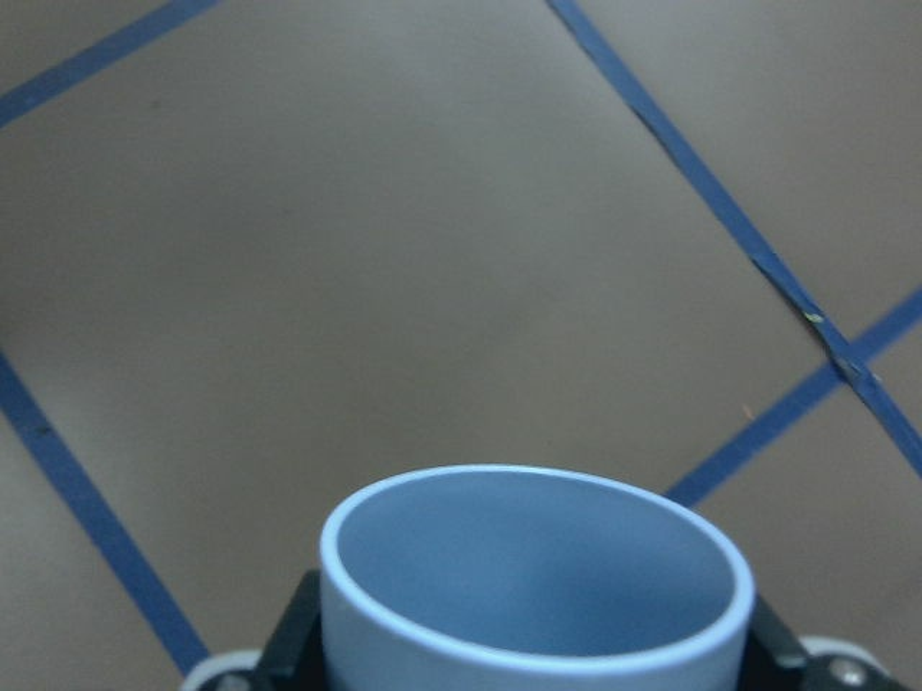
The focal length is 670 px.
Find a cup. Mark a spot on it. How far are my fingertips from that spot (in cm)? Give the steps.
Where the fingertips would meet: at (513, 588), depth ~ 16.0 cm
Cup: at (471, 576), depth ~ 15.8 cm
Forward = object depth - fingertip depth = 15.8 - 16.0 = -0.2 cm
Right of the fingertips ~ -1.0 cm
Down from the fingertips ~ -0.4 cm
Straight-line distance = sqrt(forward**2 + right**2 + down**2) = sqrt((-0.2)**2 + (-1.0)**2 + (-0.4)**2) = 1.1 cm
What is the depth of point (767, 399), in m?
0.237
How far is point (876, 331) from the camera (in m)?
0.247
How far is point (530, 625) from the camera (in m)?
0.153
